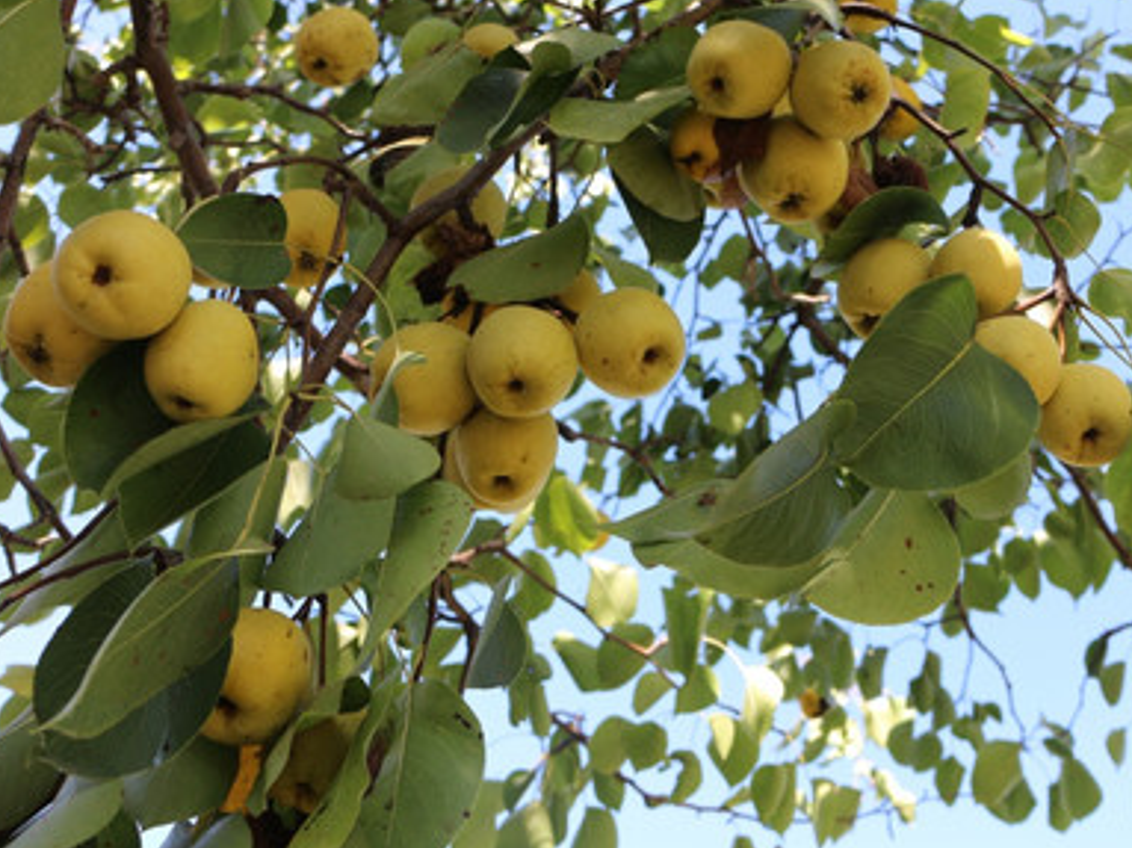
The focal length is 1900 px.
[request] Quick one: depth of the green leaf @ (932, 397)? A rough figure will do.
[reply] Approx. 23 inches
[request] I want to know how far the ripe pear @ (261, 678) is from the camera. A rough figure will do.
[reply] Approx. 25 inches
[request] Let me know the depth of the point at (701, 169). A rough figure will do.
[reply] Approx. 29 inches
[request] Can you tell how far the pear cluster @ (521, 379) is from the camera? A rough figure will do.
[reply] Approx. 27 inches
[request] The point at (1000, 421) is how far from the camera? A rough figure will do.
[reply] Approx. 23 inches
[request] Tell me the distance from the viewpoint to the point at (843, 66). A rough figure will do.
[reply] Approx. 28 inches
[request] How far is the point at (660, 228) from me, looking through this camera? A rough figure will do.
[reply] Approx. 30 inches
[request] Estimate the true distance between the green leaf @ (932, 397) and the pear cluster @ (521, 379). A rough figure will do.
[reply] Approx. 6 inches
